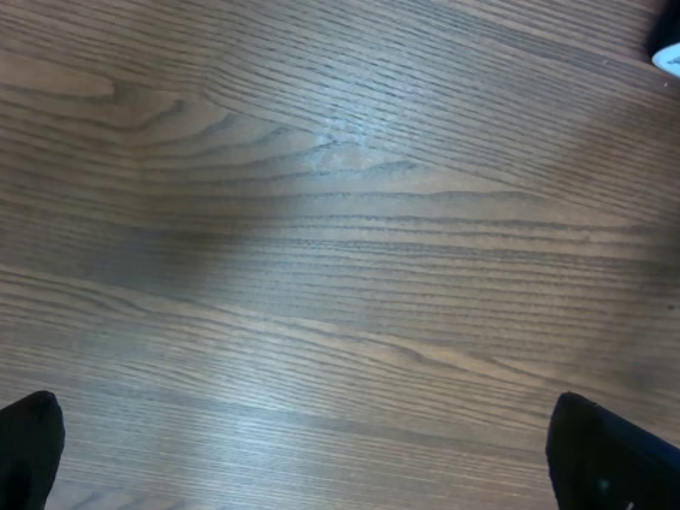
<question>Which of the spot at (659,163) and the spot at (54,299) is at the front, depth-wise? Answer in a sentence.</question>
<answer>When the spot at (659,163) and the spot at (54,299) are compared by distance to the camera, the closer is the spot at (54,299).</answer>
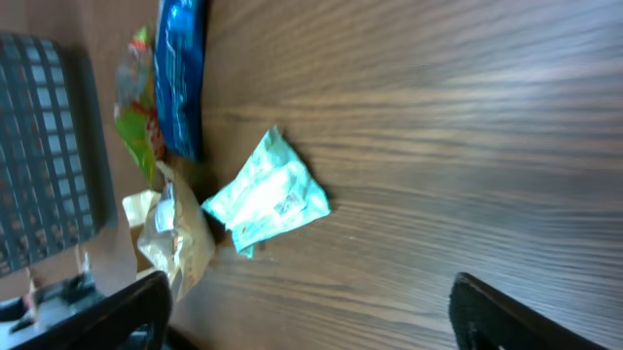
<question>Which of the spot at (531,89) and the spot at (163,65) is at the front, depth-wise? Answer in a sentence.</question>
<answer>When the spot at (531,89) and the spot at (163,65) are compared by distance to the camera, the closer is the spot at (531,89).</answer>
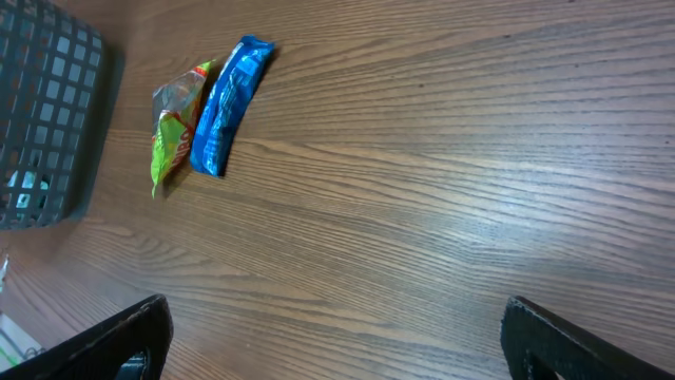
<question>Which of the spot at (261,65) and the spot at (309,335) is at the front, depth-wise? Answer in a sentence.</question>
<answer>When the spot at (261,65) and the spot at (309,335) are compared by distance to the camera, the closer is the spot at (309,335).</answer>
